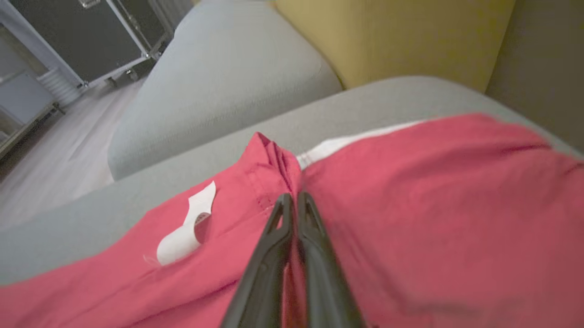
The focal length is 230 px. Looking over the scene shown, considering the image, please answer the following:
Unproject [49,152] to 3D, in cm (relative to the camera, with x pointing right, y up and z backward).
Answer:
(-187.5, 23.0, -164.6)

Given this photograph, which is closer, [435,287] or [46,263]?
[435,287]

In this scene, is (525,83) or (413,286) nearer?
(413,286)

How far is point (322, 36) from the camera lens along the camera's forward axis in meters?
0.512

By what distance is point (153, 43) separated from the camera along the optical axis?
2.202 meters

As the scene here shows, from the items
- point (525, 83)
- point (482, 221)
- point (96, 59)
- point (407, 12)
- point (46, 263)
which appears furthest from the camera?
point (96, 59)

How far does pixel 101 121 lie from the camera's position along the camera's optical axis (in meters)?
1.699

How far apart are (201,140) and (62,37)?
2471 mm

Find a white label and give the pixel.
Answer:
(184, 232)

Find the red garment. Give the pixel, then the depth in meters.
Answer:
(410, 191), 0.133 meters

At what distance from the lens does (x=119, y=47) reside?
1921 millimetres

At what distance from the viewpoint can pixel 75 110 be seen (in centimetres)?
218.9

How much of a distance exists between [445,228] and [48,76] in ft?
11.677

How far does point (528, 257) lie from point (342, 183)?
0.101 meters

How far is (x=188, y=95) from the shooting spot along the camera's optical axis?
1.612 feet

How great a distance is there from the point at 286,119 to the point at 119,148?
1.294 ft

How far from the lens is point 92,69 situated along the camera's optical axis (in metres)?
1.989

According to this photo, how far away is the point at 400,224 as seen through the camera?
0.124 metres

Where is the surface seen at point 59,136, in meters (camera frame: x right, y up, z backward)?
(-1.972, 0.389, -1.822)
